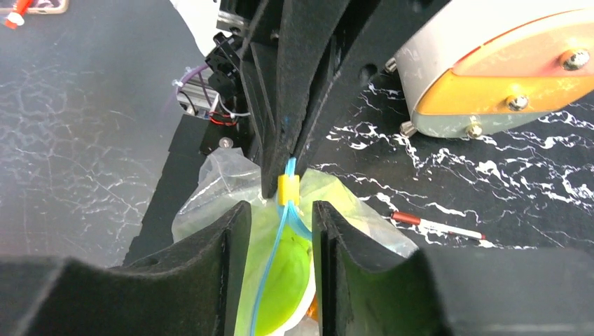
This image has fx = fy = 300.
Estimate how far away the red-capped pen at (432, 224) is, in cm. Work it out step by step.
True size ~ 14.2 cm
Edge pixels: (392, 214), (484, 238)
Size in pixels = sqrt((484 - 392)**2 + (238 - 214)**2) = 95 px
Depth = focal length * true size / size in pixels = 300 * 14.2 / 95 = 44.8 cm
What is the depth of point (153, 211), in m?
0.401
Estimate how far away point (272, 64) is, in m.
0.151
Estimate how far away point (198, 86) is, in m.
0.476
